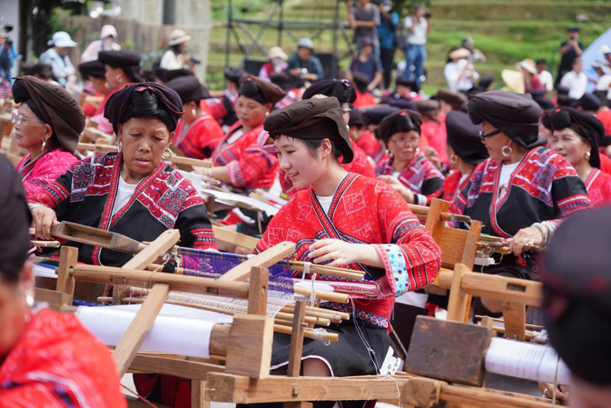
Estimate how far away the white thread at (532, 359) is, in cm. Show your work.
Endpoints: (484, 357), (569, 371)
Actual size ≈ 20.7 cm
Size in pixels = sqrt((569 - 484)^2 + (371 - 357)^2) = 86 px
Focal length ≈ 780 px
Distance = focal length * actual size / size in pixels = 780 * 20.7 / 86 = 187.7 cm
